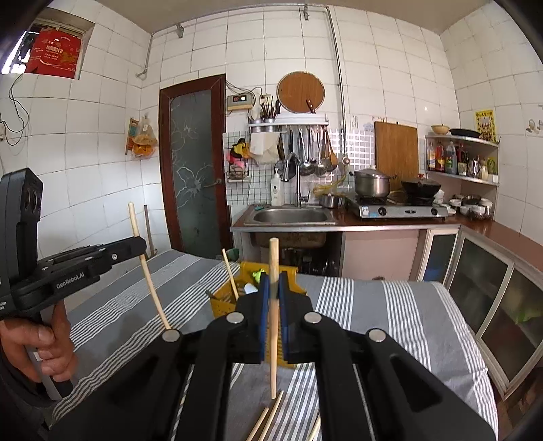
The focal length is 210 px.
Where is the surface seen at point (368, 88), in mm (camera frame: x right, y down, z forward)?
(788, -1110, 1320)

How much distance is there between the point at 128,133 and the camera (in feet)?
4.622

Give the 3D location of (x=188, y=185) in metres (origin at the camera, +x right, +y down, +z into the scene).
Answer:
(-0.731, -0.330, 1.710)

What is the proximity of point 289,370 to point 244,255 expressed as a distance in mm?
913

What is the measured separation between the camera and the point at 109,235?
128.4 cm

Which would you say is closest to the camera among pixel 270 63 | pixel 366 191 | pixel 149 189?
pixel 366 191

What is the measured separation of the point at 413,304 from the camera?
41.8 centimetres

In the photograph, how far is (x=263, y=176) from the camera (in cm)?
160.9

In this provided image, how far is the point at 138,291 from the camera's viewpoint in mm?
513

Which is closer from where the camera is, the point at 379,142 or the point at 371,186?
the point at 371,186

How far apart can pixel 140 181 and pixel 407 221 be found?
2.196 meters

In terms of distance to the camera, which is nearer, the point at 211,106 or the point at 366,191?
the point at 366,191

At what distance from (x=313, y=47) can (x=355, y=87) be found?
0.499 metres

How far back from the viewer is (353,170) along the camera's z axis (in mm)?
1506

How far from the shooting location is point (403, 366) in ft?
0.149

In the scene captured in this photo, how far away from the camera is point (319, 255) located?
1565mm

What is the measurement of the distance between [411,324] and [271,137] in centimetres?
137.2

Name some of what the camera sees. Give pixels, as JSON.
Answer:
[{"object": "yellow basket", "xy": [224, 302]}]
